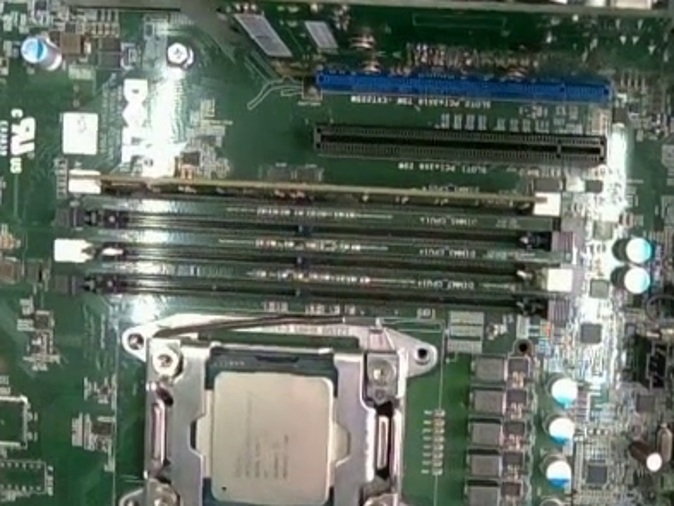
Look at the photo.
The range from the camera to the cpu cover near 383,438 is eight inches.
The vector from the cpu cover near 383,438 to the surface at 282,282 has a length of two inches.
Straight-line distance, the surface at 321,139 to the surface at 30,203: four inches.
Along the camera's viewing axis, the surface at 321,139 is eight inches out.
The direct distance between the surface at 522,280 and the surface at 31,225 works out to six inches.
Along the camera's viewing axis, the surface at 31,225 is nine inches out.
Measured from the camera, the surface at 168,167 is nine inches away.
